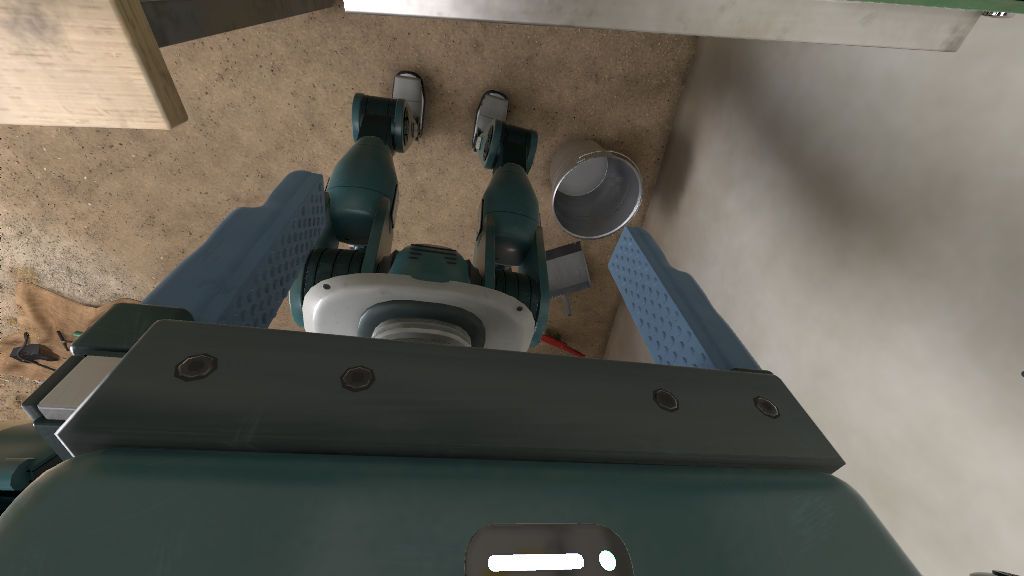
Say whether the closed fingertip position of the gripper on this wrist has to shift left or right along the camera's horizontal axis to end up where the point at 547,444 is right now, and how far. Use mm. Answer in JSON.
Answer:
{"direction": "right", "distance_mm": 17}

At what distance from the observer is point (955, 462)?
22.28 inches

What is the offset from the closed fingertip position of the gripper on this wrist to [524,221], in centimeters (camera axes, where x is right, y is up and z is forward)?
(3.3, 8.9, 52.3)

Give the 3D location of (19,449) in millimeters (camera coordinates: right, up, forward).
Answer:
(-243, -80, 195)

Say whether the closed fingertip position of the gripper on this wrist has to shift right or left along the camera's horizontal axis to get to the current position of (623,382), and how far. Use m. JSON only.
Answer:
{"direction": "right", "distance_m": 0.031}

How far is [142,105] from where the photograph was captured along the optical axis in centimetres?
39.8

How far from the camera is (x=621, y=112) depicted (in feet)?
4.26

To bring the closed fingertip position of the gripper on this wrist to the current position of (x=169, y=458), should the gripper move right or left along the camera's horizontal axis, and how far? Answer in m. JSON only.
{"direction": "left", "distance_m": 0.027}

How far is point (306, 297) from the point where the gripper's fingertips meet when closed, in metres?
0.43

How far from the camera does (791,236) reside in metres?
0.85

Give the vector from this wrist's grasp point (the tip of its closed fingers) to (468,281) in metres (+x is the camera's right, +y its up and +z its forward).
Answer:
(-0.049, -0.015, 0.399)

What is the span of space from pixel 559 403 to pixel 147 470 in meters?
0.05

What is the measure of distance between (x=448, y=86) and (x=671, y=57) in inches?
27.14

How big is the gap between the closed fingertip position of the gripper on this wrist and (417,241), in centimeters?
143.3

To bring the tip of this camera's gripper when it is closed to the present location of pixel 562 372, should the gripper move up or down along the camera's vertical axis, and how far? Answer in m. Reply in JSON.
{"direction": "down", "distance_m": 0.039}

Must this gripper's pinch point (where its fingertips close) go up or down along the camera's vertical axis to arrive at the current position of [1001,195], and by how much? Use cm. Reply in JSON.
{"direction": "up", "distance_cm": 9.6}

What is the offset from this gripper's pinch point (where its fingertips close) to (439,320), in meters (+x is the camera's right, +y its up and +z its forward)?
(-0.080, -0.065, 0.350)

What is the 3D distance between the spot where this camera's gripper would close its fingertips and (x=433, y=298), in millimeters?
350

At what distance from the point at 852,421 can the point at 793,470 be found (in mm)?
895

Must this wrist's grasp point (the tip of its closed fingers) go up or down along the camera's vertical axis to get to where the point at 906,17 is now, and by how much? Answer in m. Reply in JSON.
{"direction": "up", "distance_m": 0.228}
